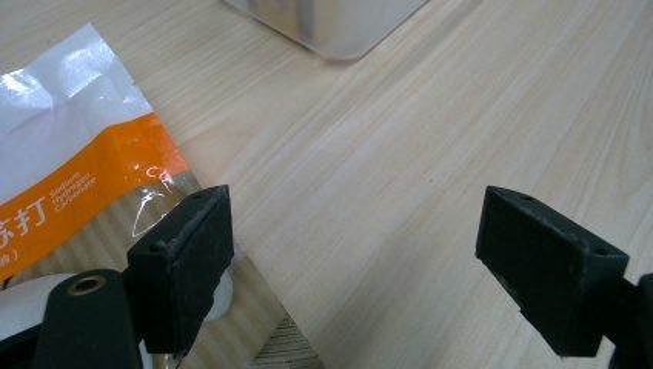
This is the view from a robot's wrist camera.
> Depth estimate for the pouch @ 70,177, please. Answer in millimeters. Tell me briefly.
Around 142 mm.
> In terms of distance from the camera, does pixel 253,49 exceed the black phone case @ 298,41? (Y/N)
I can't answer that: there isn't a black phone case in the photo.
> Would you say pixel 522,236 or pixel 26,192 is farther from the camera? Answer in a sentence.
That's pixel 26,192.
